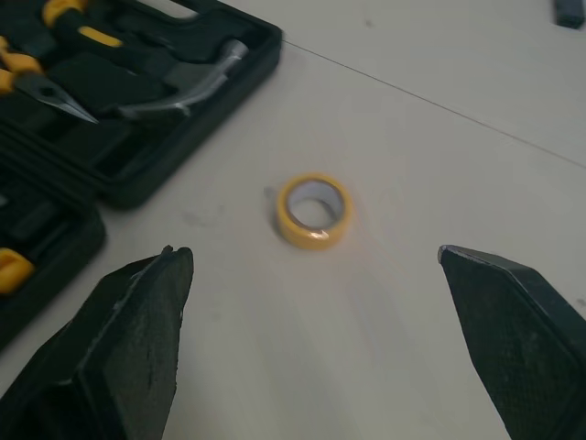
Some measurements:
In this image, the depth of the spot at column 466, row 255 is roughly 8.8 cm.
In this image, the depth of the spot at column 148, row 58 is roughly 26.5 cm.
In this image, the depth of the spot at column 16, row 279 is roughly 17.6 cm.
